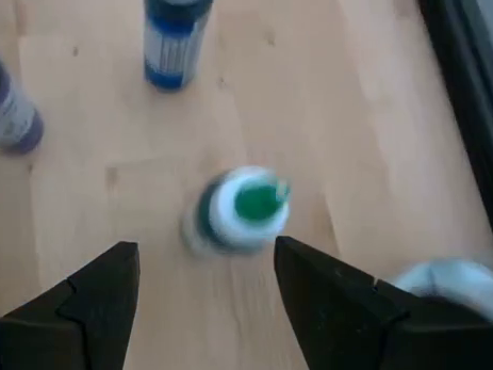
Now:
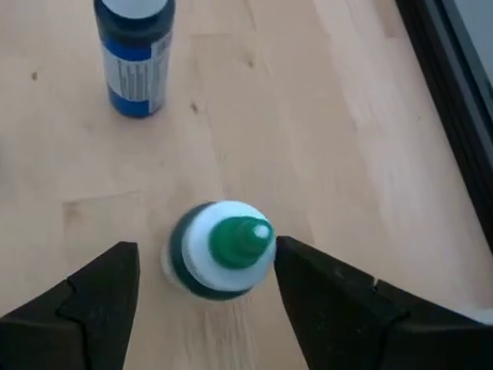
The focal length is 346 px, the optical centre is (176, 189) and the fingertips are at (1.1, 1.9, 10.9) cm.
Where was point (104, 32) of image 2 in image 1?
[150, 8]
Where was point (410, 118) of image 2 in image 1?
[418, 93]
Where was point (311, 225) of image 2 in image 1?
[325, 193]
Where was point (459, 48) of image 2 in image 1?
[471, 36]
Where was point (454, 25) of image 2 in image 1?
[469, 16]
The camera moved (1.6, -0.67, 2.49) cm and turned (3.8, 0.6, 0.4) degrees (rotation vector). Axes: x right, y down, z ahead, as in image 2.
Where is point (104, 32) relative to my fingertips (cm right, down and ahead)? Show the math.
Match in image 1: (150, 8)
Lens distortion: small
Without the rotation = (150, 8) rotated by (-3.8, -0.6, -0.4) degrees = (146, 36)
Disparity in x = 146 - 104 = 42 px
Pixels from centre = 146 - 176 = -30 px
Depth = (focal length * move right - pixels from centre * move ahead) / disparity = (346 * 1.6 - (-30) * 2.49) / 42 = (553.6 - (-74.7)) / 42 = 628.3 / 42 = 15.0 cm
Right of the camera = (x - centre x) * depth / focal length = (104 - 176) * 15.0 / 346 = -3.1 cm
Down from the camera = (y - centre y) * depth / focal length = (32 - 189) * 15.0 / 346 = -6.8 cm
Offset = (right, down, depth) - fingertips = (-3.1, -6.8, 15.0) - (1.1, 1.9, 10.9) = (-4.2, -8.7, 4.1) cm
Would the fingertips close on that exact spot? no
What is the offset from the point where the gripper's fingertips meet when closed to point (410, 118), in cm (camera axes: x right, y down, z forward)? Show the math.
Match in image 1: (418, 93)
Lens distortion: small
Without the rotation = (418, 93) rotated by (-3.8, -0.6, -0.4) degrees = (408, 116)
Disparity in x = 408 - 410 = -2 px, too small to triangulate
Depth by eye ~ 22.2 cm
Right of the camera ~ 15.2 cm
Down from the camera ~ -4.6 cm
Offset = (right, down, depth) - fingertips = (15.2, -4.6, 22.2) - (1.1, 1.9, 10.9) = (14.1, -6.5, 11.3) cm
Would the fingertips close on that exact spot? no
